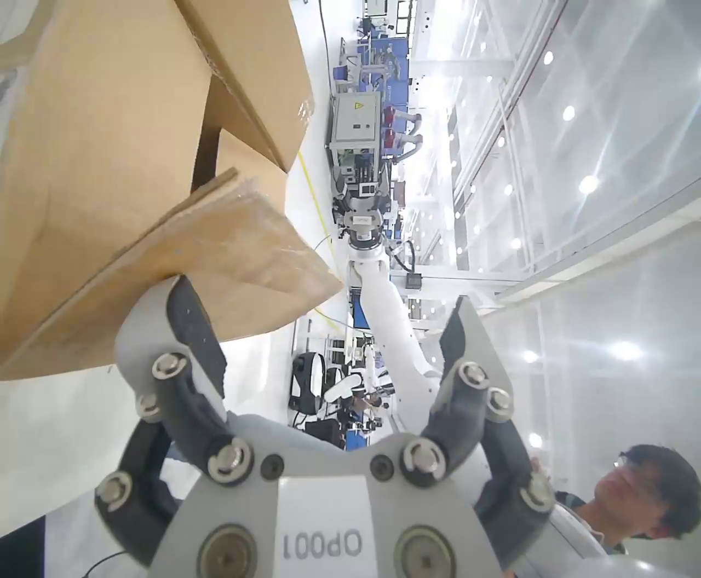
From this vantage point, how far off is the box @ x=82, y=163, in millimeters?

115 millimeters

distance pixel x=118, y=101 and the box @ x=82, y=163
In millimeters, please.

44 millimeters

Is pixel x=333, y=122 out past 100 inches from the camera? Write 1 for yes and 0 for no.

1

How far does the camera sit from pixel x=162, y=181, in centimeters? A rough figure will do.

17 centimeters

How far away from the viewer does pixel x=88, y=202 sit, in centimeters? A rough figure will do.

12 centimeters

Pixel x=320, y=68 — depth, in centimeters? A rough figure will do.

372 centimeters

